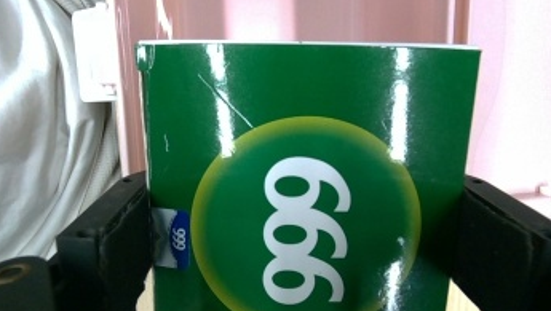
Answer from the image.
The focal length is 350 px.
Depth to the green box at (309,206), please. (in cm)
6.9

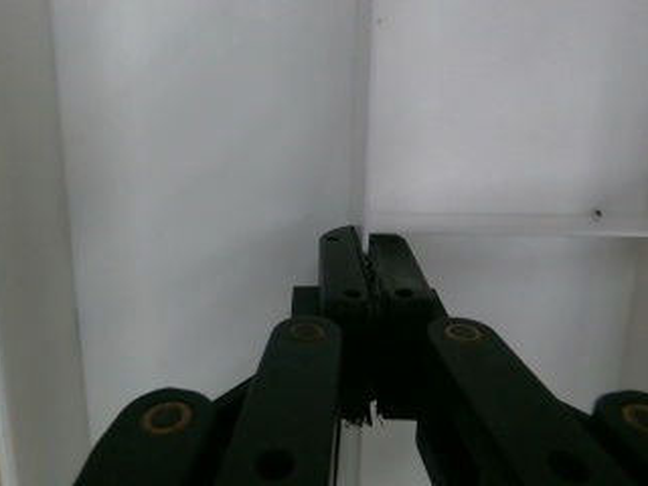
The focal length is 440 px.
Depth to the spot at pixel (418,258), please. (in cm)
11.6

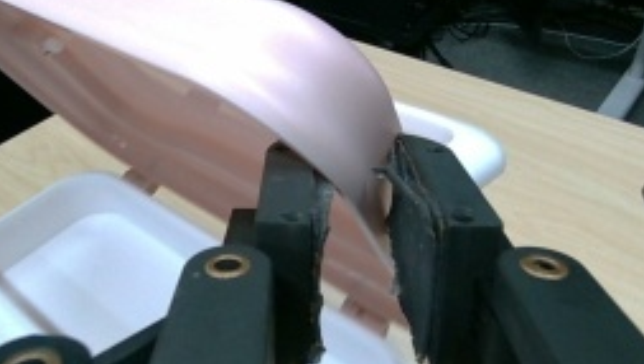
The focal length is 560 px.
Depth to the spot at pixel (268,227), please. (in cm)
7.5

